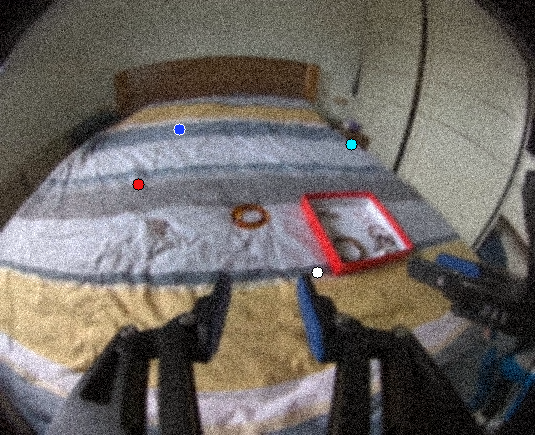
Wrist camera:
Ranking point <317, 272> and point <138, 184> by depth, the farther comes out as point <138, 184>.
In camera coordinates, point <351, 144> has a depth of 100.2 cm.
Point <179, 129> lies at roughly 97.6 cm from the camera.
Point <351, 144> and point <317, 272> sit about 92.2 cm from each other.
